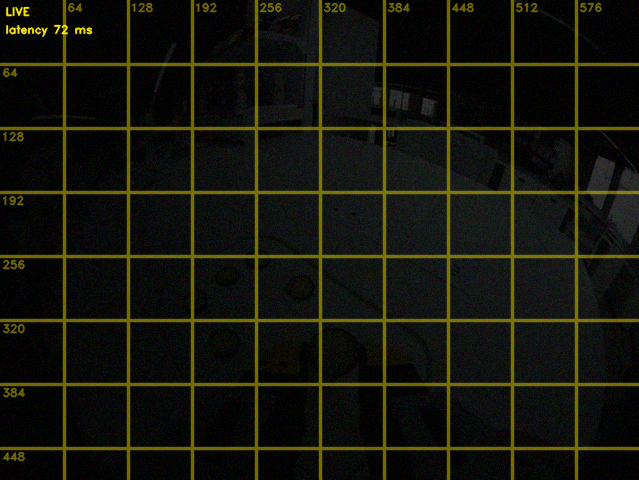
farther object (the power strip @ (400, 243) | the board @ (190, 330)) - The power strip
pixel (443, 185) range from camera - 557 mm
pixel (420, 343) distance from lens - 186 mm
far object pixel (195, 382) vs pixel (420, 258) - Pixel (420, 258)
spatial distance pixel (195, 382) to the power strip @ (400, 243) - 326 mm
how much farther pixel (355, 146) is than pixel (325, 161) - 195 mm
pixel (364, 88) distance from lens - 2860 mm
